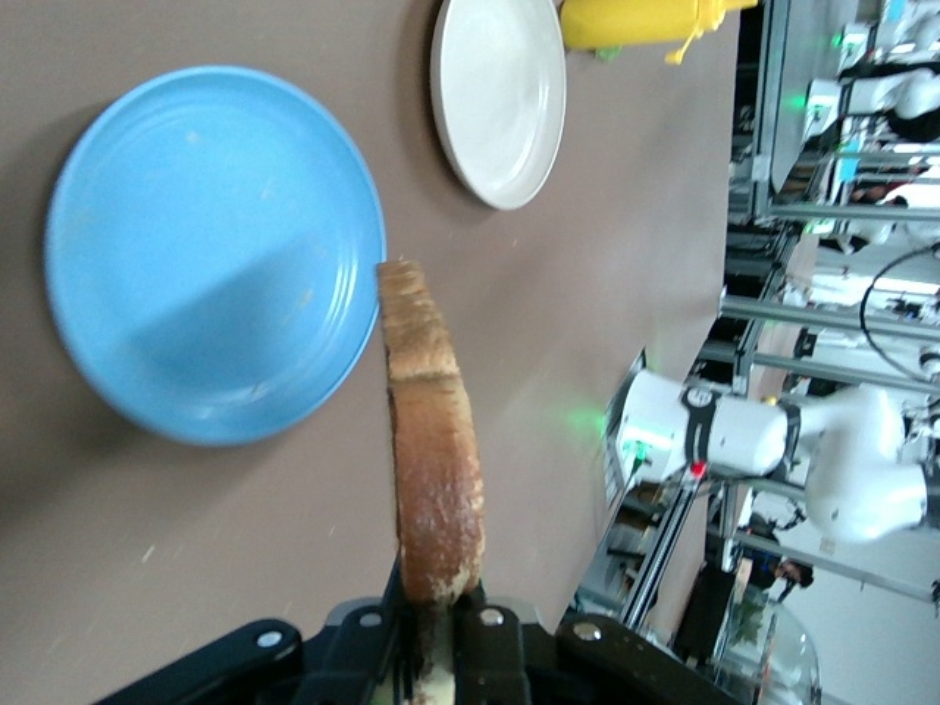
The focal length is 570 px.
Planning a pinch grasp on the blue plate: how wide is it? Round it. Around 20 centimeters.
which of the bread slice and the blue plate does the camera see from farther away The blue plate.
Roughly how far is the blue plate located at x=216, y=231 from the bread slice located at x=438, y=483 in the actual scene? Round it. Around 26 centimeters.
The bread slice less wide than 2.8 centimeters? Yes.
